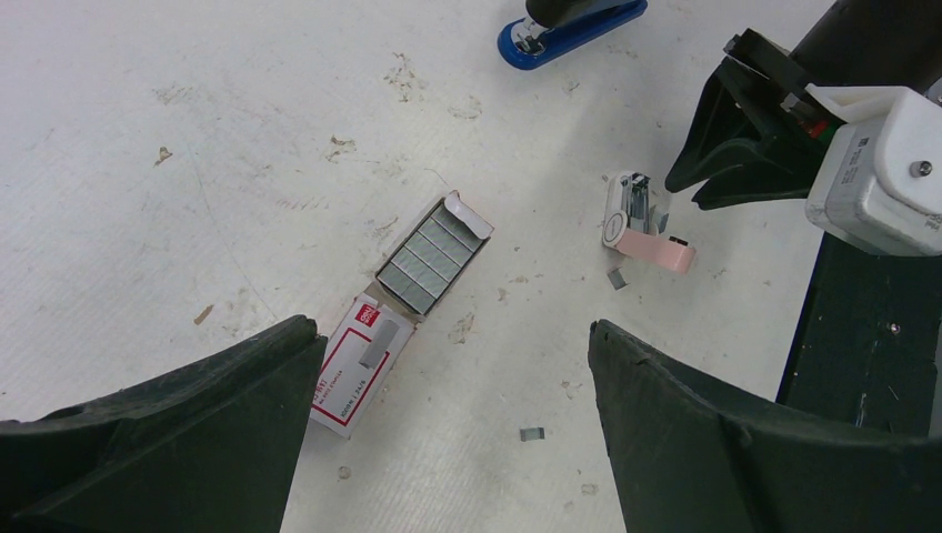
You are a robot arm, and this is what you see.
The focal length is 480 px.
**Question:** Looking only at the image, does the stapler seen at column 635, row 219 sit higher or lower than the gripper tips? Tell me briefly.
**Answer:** In the image, the stapler seen at column 635, row 219 appears higher than the gripper tips.

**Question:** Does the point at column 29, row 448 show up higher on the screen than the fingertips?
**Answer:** No.

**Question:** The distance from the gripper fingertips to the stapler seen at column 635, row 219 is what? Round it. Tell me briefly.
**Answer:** Around 22 cm, I'd say.

